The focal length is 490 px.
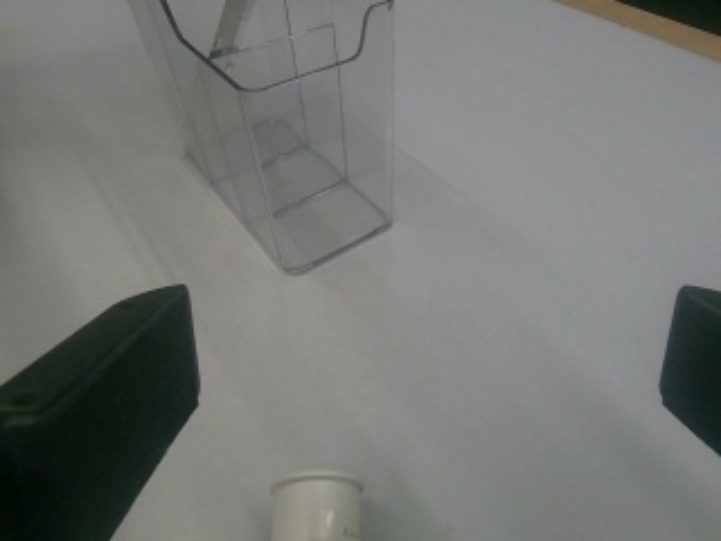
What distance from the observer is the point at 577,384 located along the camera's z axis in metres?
0.18

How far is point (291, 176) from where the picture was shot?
18.4cm

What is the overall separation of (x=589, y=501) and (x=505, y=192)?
15.3 centimetres

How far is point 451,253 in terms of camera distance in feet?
0.73

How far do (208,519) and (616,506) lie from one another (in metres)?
0.12

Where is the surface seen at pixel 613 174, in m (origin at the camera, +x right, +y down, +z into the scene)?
(0.137, -0.052, 0.259)

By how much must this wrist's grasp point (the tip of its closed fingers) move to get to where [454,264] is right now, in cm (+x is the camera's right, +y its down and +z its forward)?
(3.0, -0.9, 10.7)

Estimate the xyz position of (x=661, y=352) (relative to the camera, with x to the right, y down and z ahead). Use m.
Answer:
(0.116, 0.032, 0.184)

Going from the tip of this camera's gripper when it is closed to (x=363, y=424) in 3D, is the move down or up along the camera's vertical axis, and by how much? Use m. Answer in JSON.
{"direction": "down", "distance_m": 0.047}

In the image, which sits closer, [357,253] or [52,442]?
[52,442]

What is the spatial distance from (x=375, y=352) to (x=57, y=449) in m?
0.14

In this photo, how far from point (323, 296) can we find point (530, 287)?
8.9cm

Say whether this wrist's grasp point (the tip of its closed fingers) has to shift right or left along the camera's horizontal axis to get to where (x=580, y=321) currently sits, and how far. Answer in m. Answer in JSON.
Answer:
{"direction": "right", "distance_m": 0.077}

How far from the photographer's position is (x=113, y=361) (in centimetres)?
6.3

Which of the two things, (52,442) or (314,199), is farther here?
(314,199)

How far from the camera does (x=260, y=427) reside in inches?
6.69

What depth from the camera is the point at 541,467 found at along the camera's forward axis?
15.7 cm

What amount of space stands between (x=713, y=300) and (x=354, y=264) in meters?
0.16

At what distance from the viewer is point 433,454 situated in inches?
6.34

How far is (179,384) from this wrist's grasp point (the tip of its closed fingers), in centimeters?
5.5

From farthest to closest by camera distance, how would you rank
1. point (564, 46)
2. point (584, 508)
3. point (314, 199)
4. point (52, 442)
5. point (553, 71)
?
point (564, 46) → point (553, 71) → point (314, 199) → point (584, 508) → point (52, 442)

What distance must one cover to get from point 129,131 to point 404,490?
0.27 meters

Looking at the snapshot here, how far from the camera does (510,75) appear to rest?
1.110ft

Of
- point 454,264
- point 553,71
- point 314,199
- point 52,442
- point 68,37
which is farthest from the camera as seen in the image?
point 68,37

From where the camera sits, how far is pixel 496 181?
259 mm

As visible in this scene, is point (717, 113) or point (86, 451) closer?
point (86, 451)

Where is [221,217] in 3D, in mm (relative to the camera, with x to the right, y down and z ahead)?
(-68, -26, 245)
